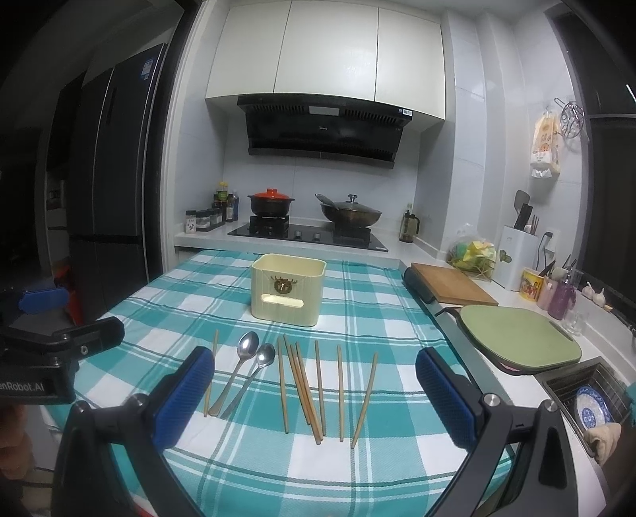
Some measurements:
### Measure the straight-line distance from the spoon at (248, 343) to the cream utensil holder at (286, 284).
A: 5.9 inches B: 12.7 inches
A

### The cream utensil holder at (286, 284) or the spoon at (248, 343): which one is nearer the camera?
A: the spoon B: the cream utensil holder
A

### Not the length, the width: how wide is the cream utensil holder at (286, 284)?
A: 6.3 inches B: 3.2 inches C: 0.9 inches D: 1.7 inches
A

